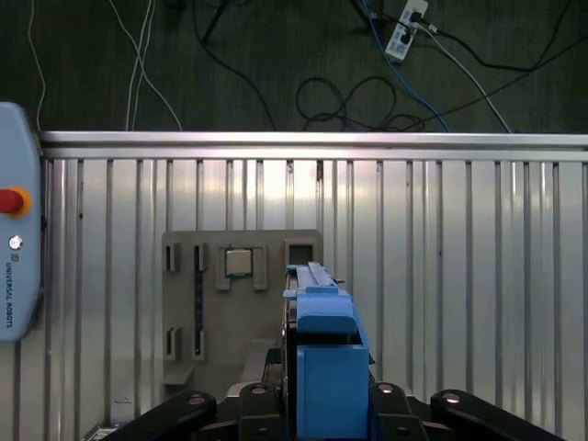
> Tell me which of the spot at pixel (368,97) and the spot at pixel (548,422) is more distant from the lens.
the spot at pixel (368,97)
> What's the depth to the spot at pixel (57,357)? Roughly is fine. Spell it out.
forty-eight centimetres
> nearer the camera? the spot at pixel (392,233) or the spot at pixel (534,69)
the spot at pixel (392,233)
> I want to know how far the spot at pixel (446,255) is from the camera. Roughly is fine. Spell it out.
forty-nine centimetres
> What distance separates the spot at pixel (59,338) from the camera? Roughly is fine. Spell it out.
forty-eight centimetres
